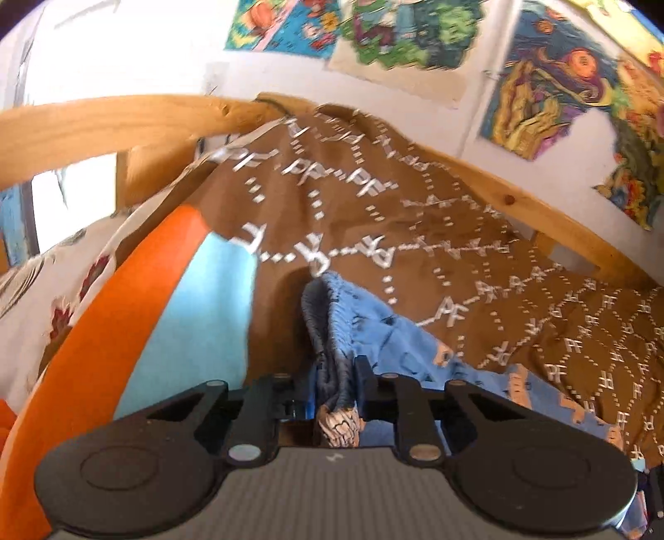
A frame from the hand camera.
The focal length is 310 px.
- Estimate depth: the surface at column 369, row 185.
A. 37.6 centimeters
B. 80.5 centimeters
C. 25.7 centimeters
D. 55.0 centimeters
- C. 25.7 centimeters
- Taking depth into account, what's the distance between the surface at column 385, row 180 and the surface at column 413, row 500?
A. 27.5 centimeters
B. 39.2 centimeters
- A. 27.5 centimeters
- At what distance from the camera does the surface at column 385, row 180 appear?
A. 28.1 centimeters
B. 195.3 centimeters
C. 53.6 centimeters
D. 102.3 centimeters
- A. 28.1 centimeters
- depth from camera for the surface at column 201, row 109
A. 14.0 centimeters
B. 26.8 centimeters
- B. 26.8 centimeters
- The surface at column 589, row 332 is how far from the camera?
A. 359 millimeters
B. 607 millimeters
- A. 359 millimeters
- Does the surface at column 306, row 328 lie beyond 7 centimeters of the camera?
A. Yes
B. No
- A. Yes
